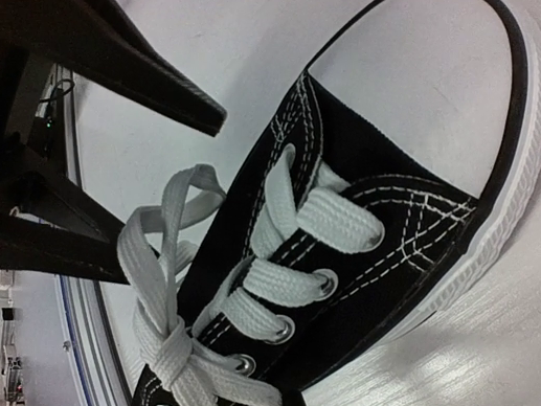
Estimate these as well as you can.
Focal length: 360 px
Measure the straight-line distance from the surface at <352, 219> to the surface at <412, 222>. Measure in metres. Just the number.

0.014

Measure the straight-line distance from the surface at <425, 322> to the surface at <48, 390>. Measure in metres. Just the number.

0.531

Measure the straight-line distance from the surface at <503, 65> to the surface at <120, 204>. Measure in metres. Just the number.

0.272

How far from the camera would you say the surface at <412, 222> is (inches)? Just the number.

3.0

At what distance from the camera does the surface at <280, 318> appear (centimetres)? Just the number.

8.7

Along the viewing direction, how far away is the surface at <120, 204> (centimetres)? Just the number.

27.4

